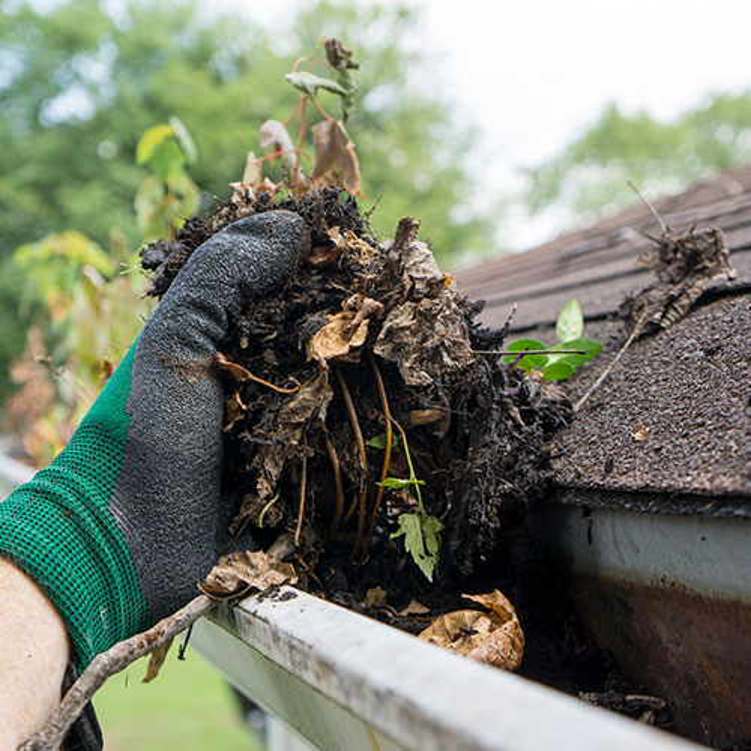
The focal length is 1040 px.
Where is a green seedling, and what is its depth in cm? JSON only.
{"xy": [416, 521], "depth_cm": 41.5}
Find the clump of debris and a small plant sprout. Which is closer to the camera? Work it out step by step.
Clump of debris: pixel (373, 415), depth ≈ 41.9 cm
Small plant sprout: pixel (322, 132), depth ≈ 54.1 cm
Comparison: 41.9 < 54.1
Answer: clump of debris
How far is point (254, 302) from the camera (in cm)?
43.3
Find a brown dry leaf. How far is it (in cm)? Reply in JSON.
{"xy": [289, 433], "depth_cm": 40.6}
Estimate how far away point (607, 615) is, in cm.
40.3
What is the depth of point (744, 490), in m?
0.33
